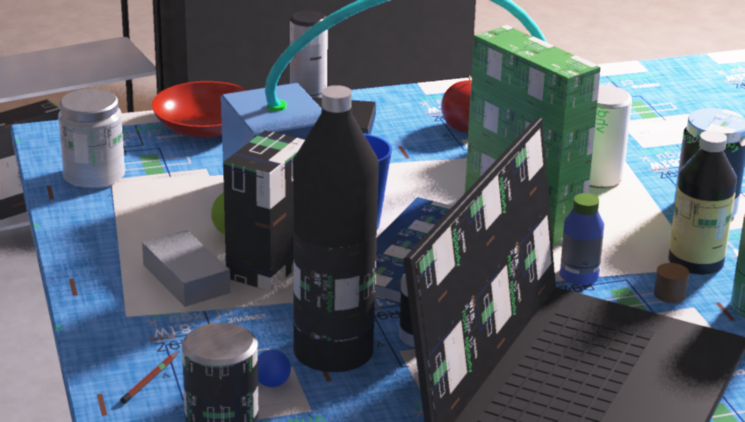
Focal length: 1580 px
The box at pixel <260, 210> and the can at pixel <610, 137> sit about 51 cm from each other.
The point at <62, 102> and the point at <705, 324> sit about 85 cm from each other.
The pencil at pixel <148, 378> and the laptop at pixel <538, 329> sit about 44 cm from each other.
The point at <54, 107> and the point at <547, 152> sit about 178 cm from each other.
